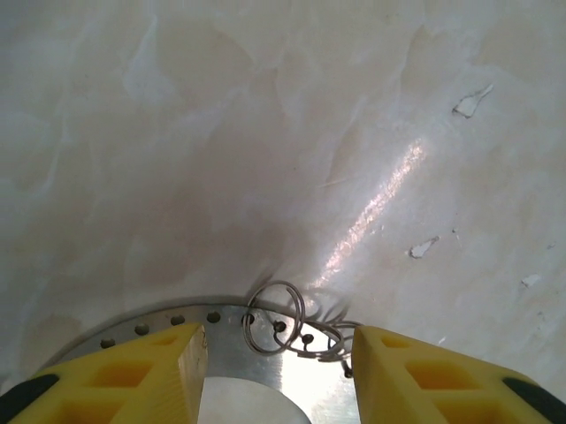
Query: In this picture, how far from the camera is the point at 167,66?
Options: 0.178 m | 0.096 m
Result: 0.096 m
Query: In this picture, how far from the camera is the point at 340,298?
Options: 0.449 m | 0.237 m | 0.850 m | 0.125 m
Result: 0.125 m
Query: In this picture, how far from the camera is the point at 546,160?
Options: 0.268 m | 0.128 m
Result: 0.128 m
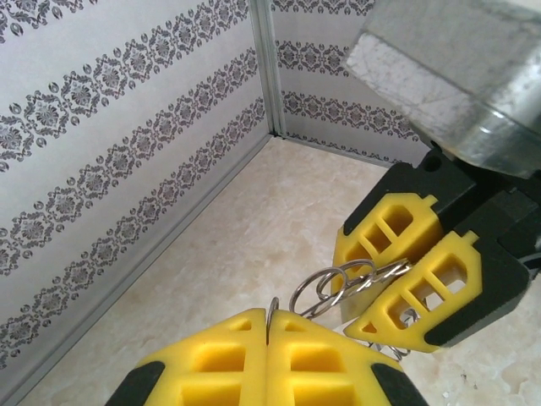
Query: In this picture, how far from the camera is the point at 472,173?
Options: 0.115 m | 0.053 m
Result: 0.115 m
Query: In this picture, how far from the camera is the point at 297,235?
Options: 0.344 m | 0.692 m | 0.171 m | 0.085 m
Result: 0.692 m
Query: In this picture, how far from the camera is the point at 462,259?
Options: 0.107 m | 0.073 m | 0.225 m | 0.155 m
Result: 0.107 m
